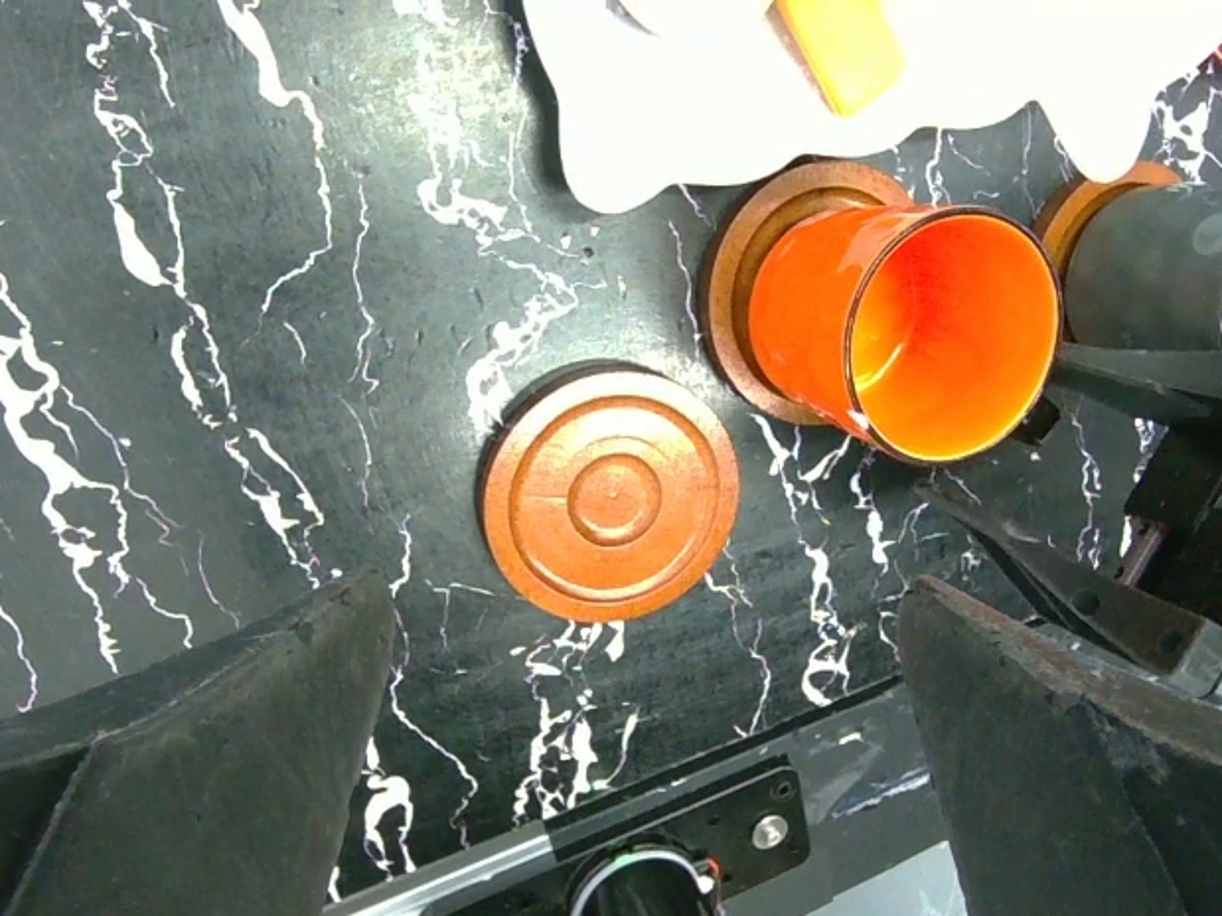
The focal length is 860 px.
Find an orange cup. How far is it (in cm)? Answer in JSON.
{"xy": [907, 295], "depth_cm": 34.9}
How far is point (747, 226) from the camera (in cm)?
33.9
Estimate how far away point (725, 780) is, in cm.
43.6
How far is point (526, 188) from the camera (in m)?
0.315
